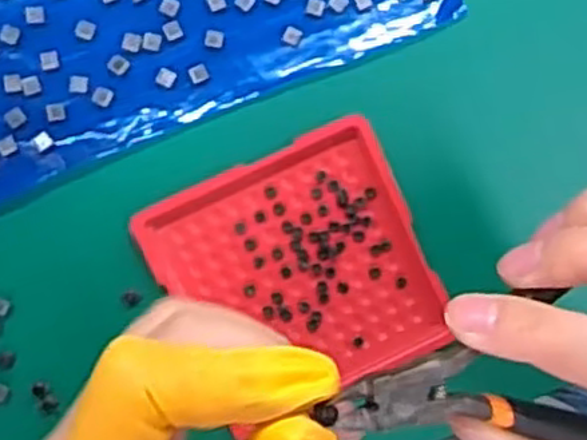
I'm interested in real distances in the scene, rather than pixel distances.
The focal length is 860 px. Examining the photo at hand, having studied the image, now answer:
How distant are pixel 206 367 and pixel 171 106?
0.612 ft

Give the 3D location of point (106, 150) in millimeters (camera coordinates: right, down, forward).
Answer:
(-72, -27, 350)

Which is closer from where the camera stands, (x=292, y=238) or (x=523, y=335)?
(x=523, y=335)

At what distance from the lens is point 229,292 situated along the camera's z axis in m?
0.353

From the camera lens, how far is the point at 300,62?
34.8 cm

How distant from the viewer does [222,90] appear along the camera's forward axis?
0.349 meters

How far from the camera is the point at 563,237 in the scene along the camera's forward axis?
205 millimetres

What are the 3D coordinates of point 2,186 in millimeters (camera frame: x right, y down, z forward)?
(-111, -13, 350)

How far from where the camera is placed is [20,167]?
0.350 m

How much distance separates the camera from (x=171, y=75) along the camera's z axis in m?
0.348

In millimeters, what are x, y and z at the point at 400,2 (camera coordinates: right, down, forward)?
(44, -89, 347)

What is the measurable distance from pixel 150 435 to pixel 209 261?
175 mm

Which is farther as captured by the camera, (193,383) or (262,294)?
(262,294)

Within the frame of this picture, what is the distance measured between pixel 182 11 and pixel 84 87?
0.158 feet

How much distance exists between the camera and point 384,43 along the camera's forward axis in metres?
0.346

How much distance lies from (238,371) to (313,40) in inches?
7.71

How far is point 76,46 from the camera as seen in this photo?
0.346 m

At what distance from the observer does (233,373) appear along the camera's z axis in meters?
0.182

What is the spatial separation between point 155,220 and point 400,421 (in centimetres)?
17.6

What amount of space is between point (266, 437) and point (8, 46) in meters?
0.222

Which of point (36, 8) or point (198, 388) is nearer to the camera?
point (198, 388)
